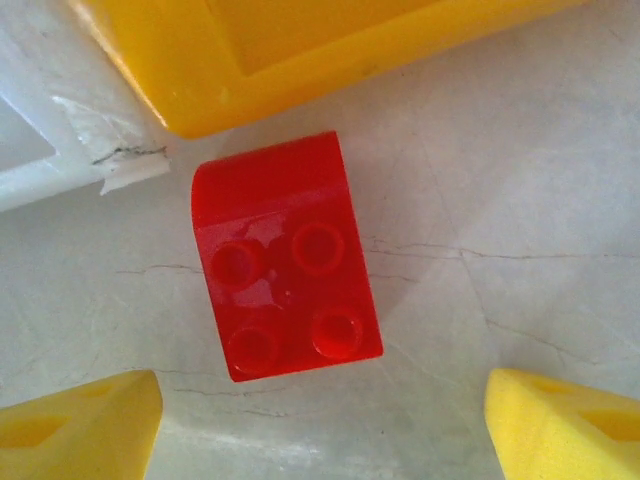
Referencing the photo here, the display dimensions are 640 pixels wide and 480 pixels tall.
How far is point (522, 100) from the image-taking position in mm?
86

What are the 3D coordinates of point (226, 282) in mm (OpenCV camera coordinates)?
(-17, 8, 74)

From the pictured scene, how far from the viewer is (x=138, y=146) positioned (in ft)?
0.21

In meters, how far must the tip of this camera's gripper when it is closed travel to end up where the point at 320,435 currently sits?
0.01

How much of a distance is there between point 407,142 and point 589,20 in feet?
0.15

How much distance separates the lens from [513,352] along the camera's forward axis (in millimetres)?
92

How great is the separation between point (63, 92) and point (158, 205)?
4.3 centimetres

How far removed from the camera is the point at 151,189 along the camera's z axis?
0.10 meters

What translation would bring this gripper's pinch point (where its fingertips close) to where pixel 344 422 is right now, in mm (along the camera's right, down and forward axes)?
(6, 10, 4)

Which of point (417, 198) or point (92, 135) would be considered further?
point (417, 198)

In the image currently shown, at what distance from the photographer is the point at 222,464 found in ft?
0.33

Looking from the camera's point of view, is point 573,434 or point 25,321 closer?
point 573,434

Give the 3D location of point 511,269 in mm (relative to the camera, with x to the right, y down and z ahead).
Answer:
(45, 6, 90)

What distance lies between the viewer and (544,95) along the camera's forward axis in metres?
0.09

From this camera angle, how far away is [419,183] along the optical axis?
0.294 ft

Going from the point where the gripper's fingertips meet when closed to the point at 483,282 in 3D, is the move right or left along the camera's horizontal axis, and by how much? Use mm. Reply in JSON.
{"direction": "right", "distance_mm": 38}

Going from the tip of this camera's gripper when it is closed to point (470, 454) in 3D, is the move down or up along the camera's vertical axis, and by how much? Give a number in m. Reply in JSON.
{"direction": "down", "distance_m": 0.017}

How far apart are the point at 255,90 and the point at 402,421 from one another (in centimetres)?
8.2

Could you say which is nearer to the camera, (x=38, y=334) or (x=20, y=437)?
(x=20, y=437)

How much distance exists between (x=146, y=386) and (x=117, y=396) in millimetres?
10

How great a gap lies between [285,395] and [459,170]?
68 millimetres

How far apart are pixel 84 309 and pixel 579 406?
0.11 metres

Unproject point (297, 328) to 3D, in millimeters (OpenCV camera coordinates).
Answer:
(-3, 17, 75)

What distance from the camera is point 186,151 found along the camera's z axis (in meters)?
0.09

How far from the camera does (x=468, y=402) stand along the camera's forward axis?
9.4 cm
